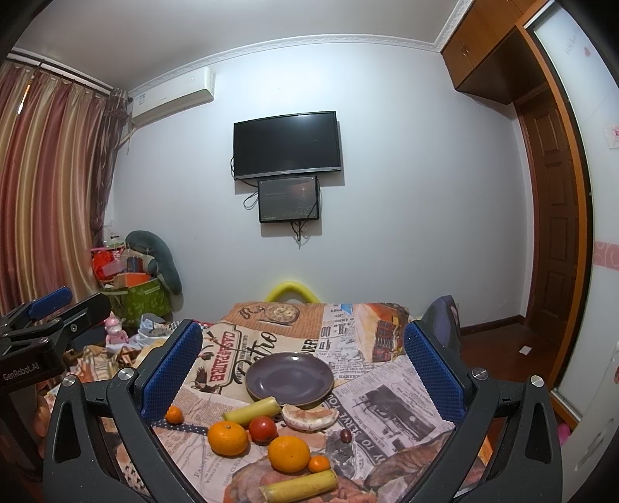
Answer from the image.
distance camera to the spot at (454, 249) ... 1.49 m.
less depth (the spot at (114, 164) vs the spot at (492, 340)) ... The spot at (492, 340).
the spot at (432, 72) depth ... 1.30 m.
the spot at (138, 243) distance from viewpoint ... 1.54 m.
line length the spot at (432, 72) to the spot at (454, 249) ... 1.47 m.
measured depth of the spot at (461, 89) ... 1.26 m.
